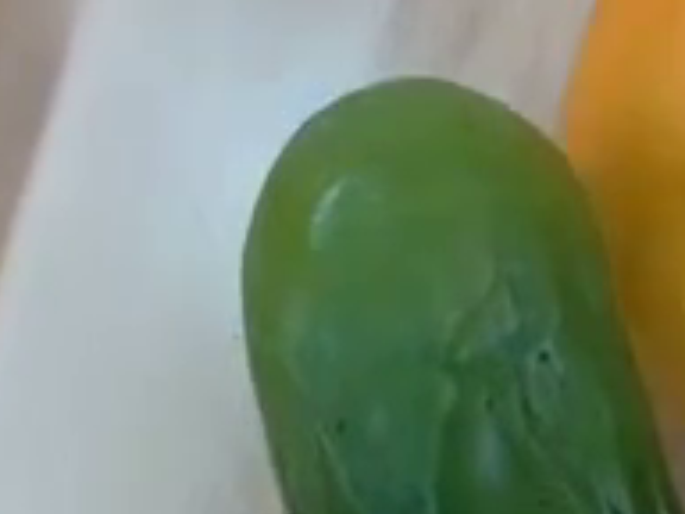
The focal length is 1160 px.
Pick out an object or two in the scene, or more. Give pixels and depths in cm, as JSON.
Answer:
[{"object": "small glossy green toy cucumber", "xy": [469, 455], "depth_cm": 9.6}]

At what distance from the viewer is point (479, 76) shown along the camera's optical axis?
171 millimetres

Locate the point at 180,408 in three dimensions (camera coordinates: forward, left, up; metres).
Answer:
(0.179, 0.025, -0.024)

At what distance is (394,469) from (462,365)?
0.01 m

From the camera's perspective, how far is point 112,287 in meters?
0.18

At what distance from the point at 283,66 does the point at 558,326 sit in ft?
0.29

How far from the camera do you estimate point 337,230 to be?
103 mm

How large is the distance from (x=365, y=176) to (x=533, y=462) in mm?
29

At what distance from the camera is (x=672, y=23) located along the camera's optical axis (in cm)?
11.9

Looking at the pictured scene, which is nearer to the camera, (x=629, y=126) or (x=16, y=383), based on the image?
(x=629, y=126)

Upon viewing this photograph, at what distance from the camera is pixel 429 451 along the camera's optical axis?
0.316 ft

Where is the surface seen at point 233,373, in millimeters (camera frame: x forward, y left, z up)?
(177, 16, -18)

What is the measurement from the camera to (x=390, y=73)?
0.17 metres

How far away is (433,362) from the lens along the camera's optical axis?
97 millimetres

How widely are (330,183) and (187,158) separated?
0.251 ft

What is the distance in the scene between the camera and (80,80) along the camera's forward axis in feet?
0.59

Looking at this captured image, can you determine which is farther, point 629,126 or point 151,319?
point 151,319
